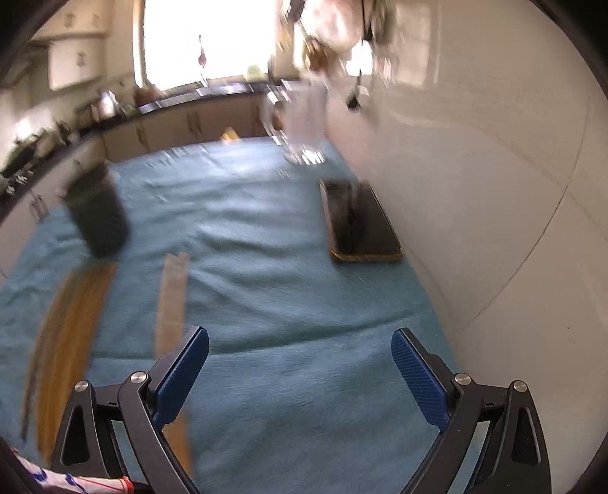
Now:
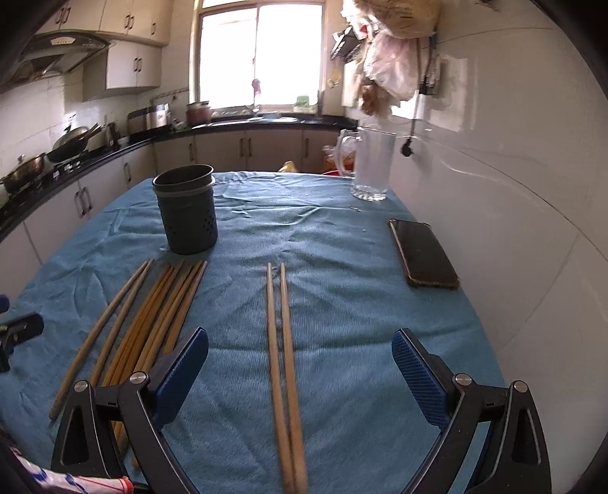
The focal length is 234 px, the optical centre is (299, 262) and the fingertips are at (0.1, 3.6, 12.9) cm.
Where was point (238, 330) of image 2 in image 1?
[136, 337]
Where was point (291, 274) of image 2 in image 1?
[194, 266]
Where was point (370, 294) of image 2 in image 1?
[280, 280]
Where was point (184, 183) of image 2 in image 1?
[79, 187]
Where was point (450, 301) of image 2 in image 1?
[388, 280]
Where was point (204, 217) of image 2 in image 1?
[106, 217]
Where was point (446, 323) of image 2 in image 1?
[380, 310]
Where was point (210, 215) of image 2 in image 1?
[114, 213]
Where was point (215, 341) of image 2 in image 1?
[116, 351]
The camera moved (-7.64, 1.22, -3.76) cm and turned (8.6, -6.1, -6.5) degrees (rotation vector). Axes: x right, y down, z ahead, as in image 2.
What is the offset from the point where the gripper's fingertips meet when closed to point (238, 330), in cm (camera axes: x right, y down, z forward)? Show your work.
In image 1: (136, 337)
Lens distortion: too large to triangulate
Depth ≈ 20.2 cm
Right of the camera ≈ -5.6 cm
Down from the camera ≈ 6.2 cm
Offset = (right, down, depth) − fingertips = (-5.6, 6.2, 20.2) − (0.1, 3.6, 12.9) = (-5.7, 2.6, 7.3) cm
Between the fingers? no
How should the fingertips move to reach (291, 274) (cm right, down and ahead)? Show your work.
In image 1: (194, 266)
Lens distortion: too large to triangulate
Depth ≈ 26.6 cm
Right of the camera = (x − centre x) × depth / focal length = (291 − 299) × 26.6 / 234 = -0.9 cm
Down from the camera = (y − centre y) × depth / focal length = (274 − 262) × 26.6 / 234 = 1.4 cm
Offset = (right, down, depth) − fingertips = (-0.9, 1.4, 26.6) − (0.1, 3.6, 12.9) = (-1.0, -2.2, 13.7) cm
Between the fingers? no
